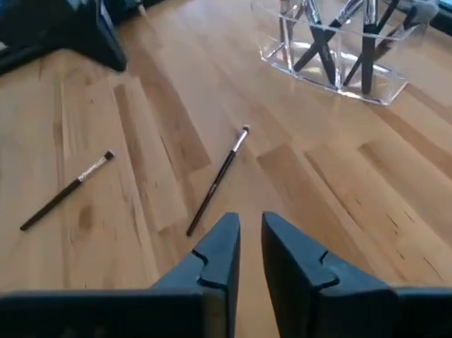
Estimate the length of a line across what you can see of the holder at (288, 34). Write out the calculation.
True size ~ 22.4 cm
Opposite edges: (256, 28), (414, 63)
Size in the image = sqrt((414 - 256)**2 + (63 - 28)**2) = 162 px
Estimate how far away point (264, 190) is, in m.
0.301
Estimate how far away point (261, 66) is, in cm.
41.4
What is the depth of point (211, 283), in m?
0.060
